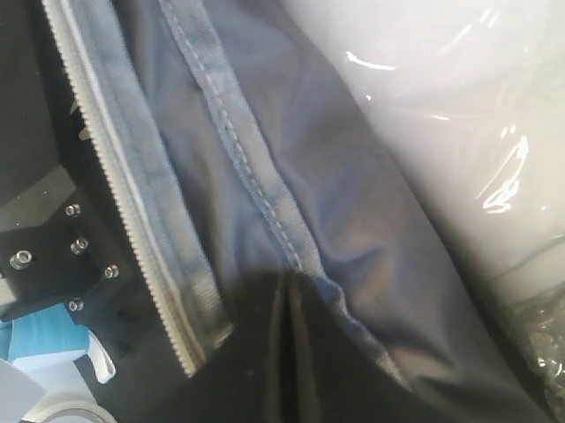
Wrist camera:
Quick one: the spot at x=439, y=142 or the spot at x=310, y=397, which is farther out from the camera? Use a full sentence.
Of the spot at x=310, y=397 and the spot at x=439, y=142, the more remote from the camera is the spot at x=439, y=142.
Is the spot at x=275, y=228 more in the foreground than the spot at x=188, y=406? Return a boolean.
False
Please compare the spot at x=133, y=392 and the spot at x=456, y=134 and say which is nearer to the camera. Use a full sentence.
Between the spot at x=133, y=392 and the spot at x=456, y=134, the one closer to the camera is the spot at x=456, y=134.
